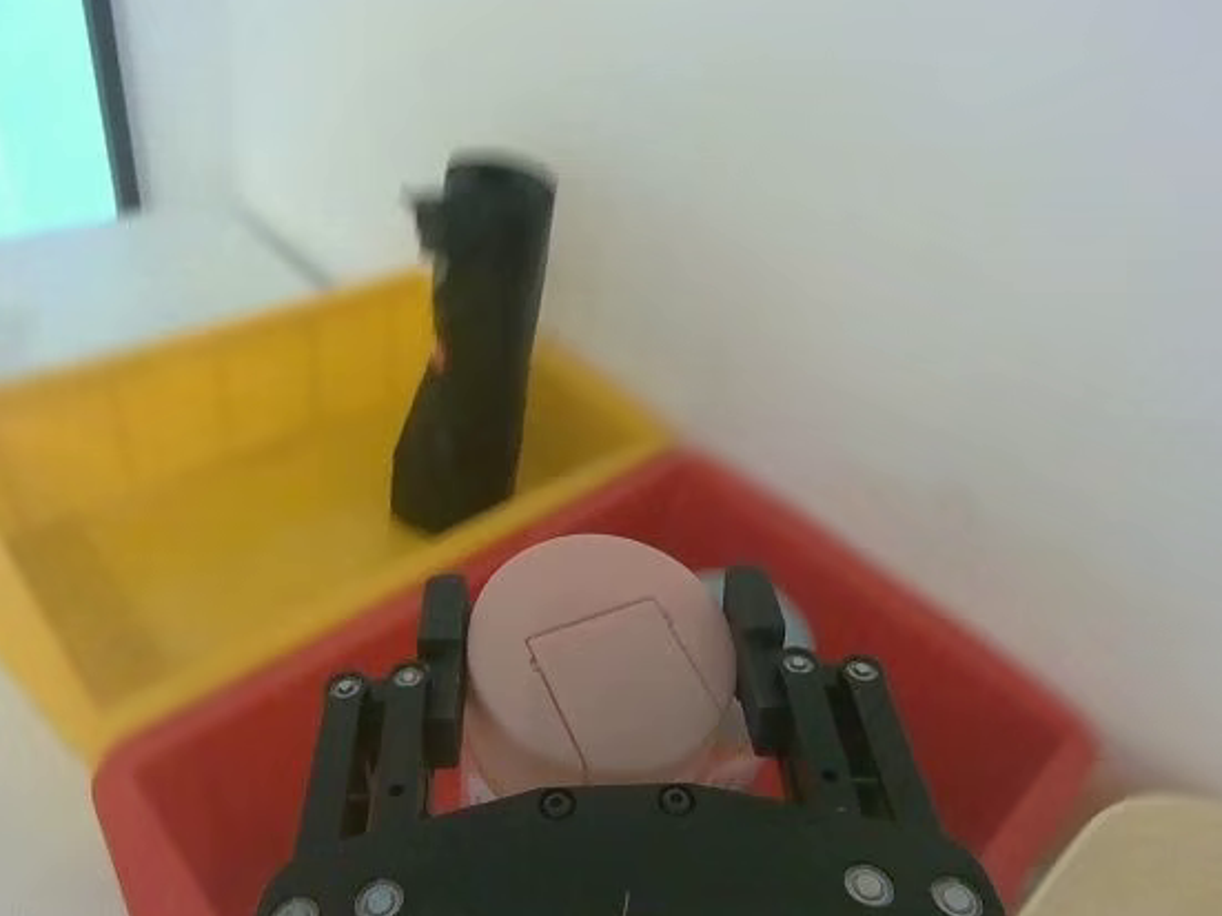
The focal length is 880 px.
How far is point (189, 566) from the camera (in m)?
0.37
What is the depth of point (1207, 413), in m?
0.22
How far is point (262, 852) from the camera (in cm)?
26.6
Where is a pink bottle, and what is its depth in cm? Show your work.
Position in the image: (588, 670)
Endpoints: (469, 671), (734, 653)
Size in pixels = √((734 − 469)² + (671 − 653)²) = 266 px
Real size ≈ 4.9 cm
Depth = focal length × real size ÷ size in pixels = 880 × 4.9 ÷ 266 = 16.2 cm
